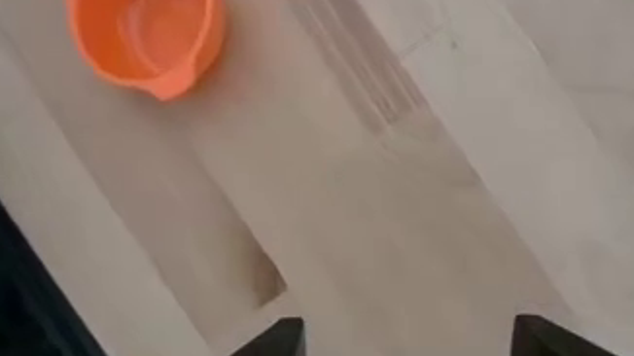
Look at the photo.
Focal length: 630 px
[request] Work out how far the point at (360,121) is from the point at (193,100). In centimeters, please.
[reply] about 7.2 centimeters
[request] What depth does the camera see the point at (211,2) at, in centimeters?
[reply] about 23.8 centimeters
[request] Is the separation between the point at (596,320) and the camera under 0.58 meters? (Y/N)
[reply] Y
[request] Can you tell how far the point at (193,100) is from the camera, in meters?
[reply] about 0.275 meters
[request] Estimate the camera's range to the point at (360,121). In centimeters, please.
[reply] about 26.3 centimeters
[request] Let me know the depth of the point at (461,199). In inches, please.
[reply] about 10.1 inches
